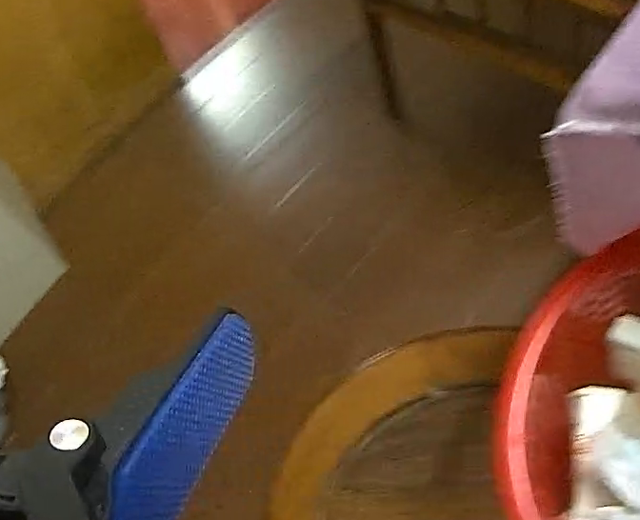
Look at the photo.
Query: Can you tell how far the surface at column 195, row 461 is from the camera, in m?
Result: 0.095 metres or so.
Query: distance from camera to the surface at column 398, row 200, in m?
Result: The surface at column 398, row 200 sits about 1.003 metres away.
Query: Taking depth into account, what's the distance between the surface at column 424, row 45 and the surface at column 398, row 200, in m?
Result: My estimate is 0.407 metres.
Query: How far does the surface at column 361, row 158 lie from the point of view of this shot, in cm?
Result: The surface at column 361, row 158 sits about 107.7 centimetres away.
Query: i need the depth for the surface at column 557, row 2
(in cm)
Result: The surface at column 557, row 2 sits about 55.5 centimetres away.
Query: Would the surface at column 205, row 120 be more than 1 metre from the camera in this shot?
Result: Yes.
